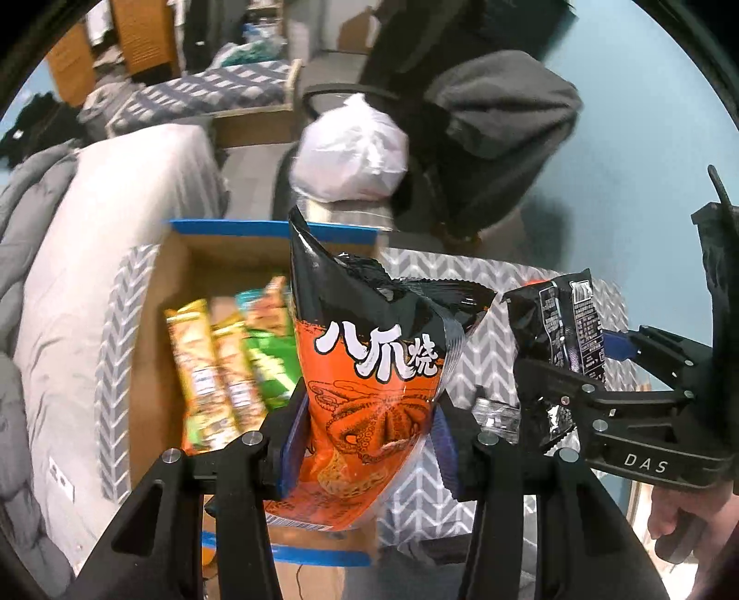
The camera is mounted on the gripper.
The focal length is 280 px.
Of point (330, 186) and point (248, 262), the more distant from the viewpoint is point (330, 186).
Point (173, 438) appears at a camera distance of 24 cm.
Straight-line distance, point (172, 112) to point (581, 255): 177 cm.
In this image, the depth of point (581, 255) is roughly 58 cm.
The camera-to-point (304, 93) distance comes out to 59 cm.
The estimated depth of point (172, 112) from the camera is 89 cm.
